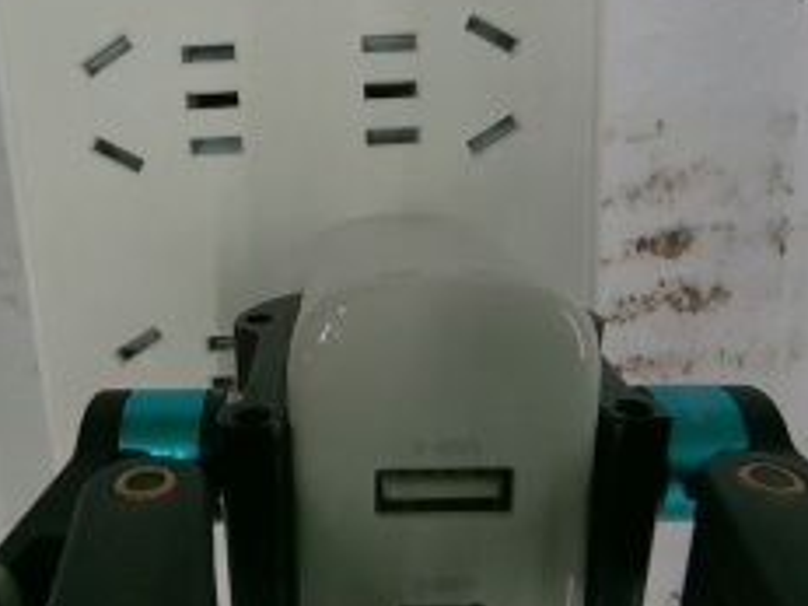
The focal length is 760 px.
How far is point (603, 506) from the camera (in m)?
0.08
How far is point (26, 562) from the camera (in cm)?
7.0
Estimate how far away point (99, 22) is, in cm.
10.6
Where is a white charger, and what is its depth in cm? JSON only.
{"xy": [442, 376], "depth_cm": 7.5}
